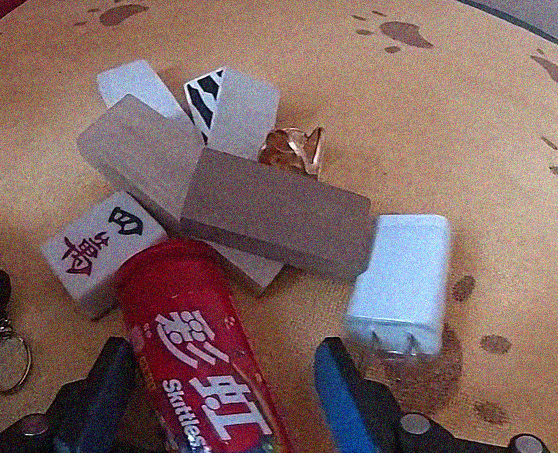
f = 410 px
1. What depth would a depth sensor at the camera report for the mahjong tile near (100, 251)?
4.9 in.
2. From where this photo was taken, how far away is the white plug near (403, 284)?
4.8 in.
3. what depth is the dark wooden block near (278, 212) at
5.0 in.
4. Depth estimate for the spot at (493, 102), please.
8.9 in.
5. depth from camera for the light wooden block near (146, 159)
5.5 in.
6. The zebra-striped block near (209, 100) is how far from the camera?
6.4 in.
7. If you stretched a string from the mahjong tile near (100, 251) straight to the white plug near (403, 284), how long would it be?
3.9 in.
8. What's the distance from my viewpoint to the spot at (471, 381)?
4.9 in.
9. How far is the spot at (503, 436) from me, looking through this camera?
4.4 in.
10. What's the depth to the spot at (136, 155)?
5.5 in.
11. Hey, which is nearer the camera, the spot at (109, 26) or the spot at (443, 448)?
The spot at (443, 448).
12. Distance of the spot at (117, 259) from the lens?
4.9 in.
